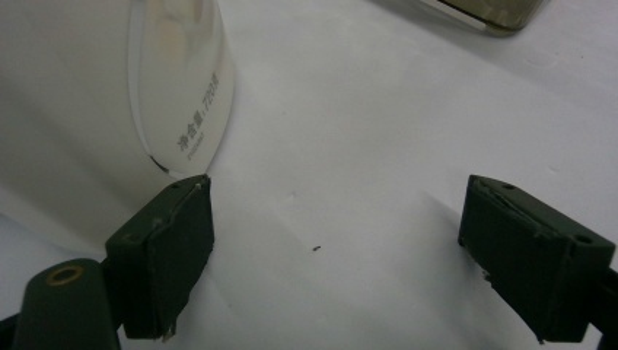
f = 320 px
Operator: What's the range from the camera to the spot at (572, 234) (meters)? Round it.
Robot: 0.06
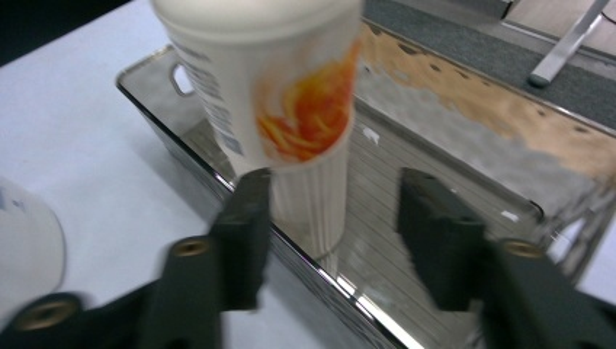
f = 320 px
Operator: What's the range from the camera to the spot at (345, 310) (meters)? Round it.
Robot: 0.15
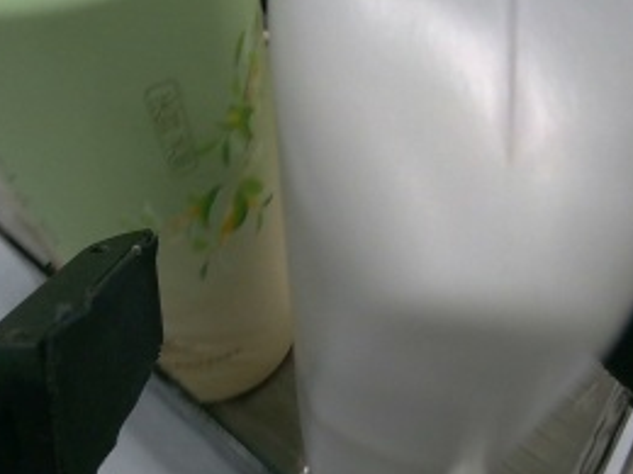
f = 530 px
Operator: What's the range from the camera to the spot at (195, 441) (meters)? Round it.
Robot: 0.22
